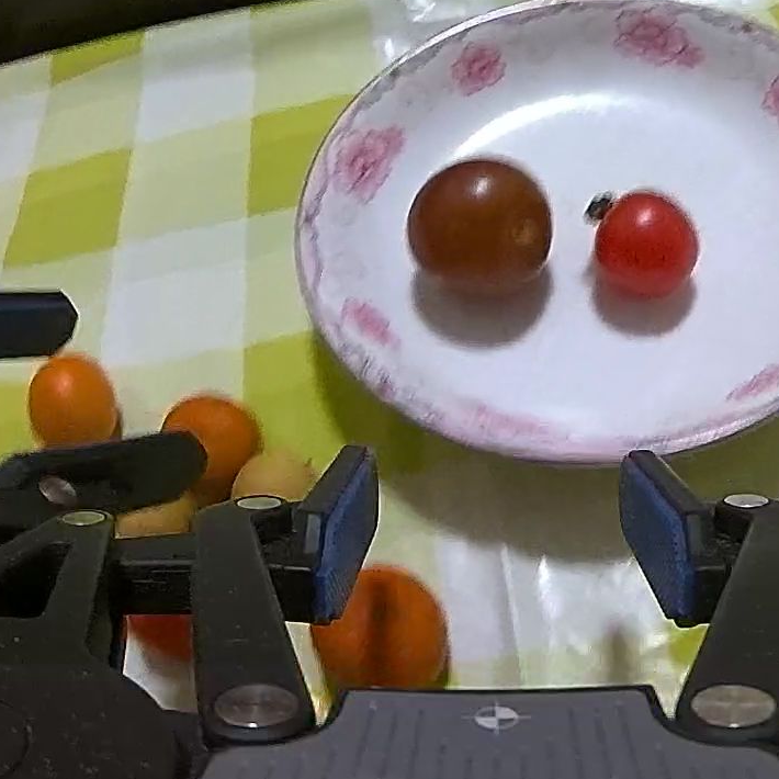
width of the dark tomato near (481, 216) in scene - 40 mm
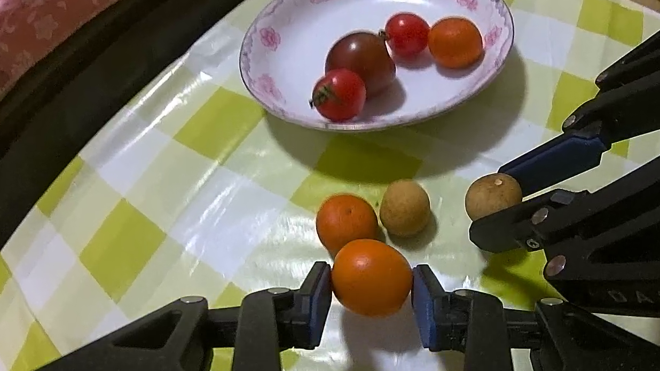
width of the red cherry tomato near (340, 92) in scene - 26 mm
